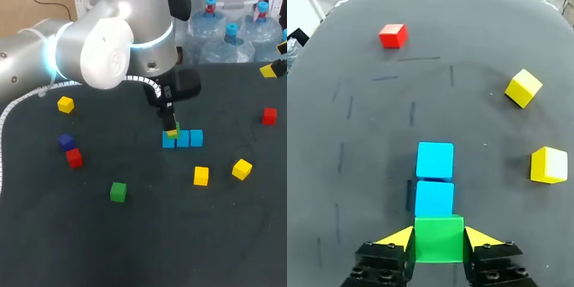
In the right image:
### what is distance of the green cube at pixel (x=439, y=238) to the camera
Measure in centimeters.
Its depth is about 9.4 cm.

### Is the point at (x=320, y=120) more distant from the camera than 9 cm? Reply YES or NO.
YES.

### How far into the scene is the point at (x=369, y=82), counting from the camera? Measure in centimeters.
I'd estimate 21.7 cm.

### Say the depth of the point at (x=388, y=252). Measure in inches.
Somewhere near 2.7 in.

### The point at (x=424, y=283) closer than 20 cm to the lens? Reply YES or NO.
YES.

